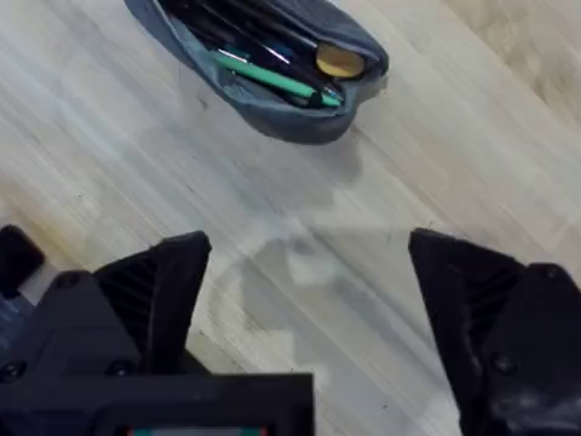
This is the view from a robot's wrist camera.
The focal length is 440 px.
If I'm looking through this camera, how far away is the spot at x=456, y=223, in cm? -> 38.7 centimeters
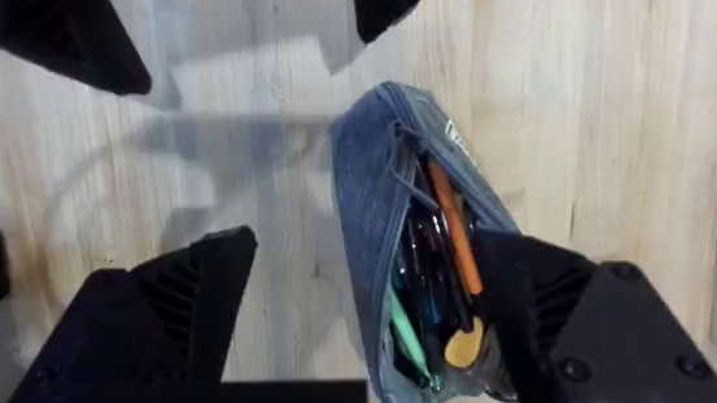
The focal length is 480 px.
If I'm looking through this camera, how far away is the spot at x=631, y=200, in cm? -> 39.7 centimeters
